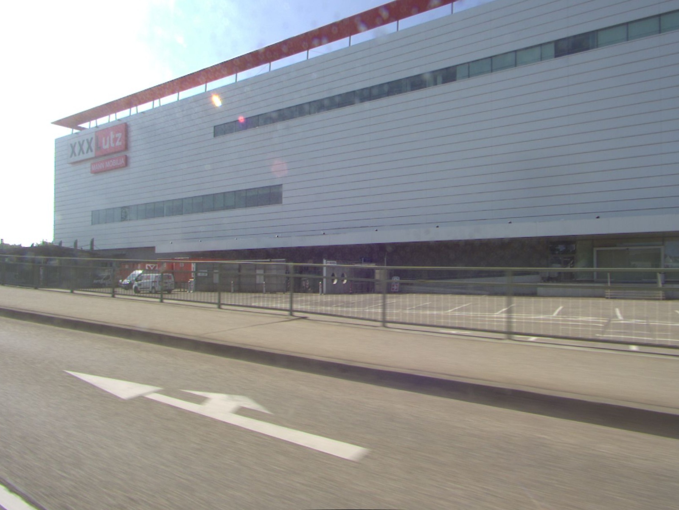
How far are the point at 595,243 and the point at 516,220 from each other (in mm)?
6817

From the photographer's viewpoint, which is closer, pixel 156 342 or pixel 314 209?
pixel 156 342

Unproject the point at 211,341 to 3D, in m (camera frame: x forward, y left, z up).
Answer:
(7.03, 2.13, -1.39)

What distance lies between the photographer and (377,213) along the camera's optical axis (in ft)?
153

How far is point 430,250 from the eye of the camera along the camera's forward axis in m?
43.8

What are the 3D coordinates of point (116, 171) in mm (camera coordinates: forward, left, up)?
(73562, 38579, 13826)

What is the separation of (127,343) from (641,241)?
3928 centimetres

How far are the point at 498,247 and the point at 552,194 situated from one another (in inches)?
262

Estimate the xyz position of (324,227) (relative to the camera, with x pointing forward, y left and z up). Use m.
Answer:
(50.17, 1.81, 3.14)

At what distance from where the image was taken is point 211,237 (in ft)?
198

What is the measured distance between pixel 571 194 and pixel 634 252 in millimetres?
6788

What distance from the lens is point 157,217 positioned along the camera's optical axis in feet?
220

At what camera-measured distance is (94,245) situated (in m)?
70.3

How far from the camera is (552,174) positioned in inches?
1468

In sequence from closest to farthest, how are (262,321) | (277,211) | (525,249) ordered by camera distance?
(262,321) < (525,249) < (277,211)

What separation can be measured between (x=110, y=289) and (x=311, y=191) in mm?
38579

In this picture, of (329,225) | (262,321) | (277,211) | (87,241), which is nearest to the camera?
(262,321)

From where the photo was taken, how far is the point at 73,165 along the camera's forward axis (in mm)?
81080

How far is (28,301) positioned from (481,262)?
36.8 meters

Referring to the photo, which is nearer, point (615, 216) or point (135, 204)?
point (615, 216)

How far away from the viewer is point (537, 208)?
3782 centimetres

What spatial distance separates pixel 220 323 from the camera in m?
8.80

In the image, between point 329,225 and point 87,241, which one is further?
point 87,241
